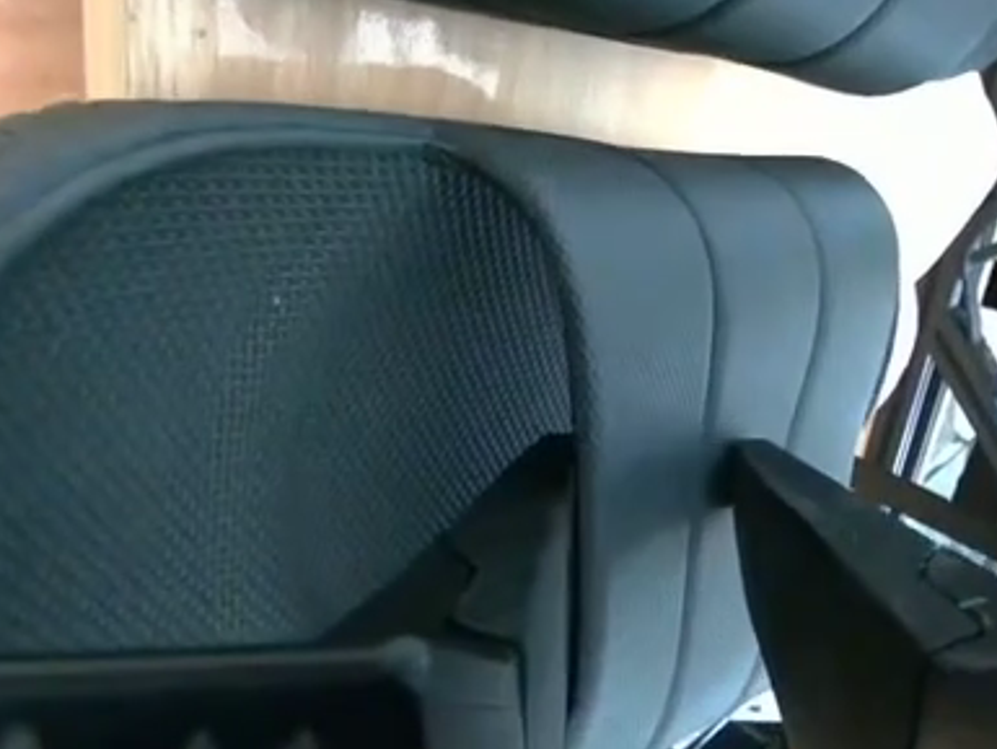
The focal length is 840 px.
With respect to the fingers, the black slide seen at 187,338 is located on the left.
